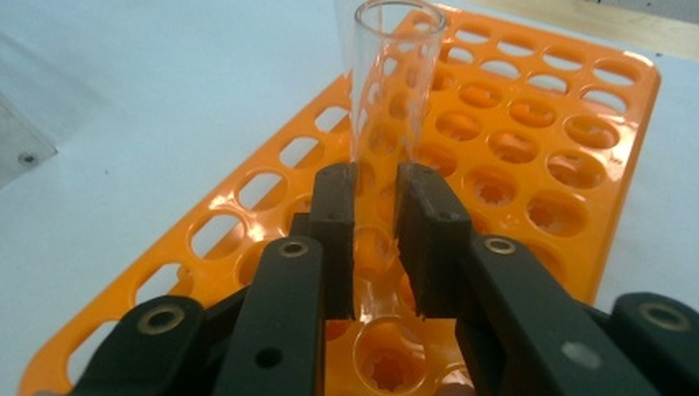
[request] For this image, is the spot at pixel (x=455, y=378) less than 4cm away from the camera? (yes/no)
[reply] no
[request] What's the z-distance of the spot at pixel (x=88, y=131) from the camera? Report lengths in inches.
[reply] 9.1in
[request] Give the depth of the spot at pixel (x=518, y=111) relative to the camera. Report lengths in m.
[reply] 0.151m
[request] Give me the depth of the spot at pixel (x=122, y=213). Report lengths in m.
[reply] 0.189m
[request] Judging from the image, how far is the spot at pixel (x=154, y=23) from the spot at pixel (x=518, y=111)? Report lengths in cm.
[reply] 31.2cm
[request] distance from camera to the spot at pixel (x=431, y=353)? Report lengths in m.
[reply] 0.095m
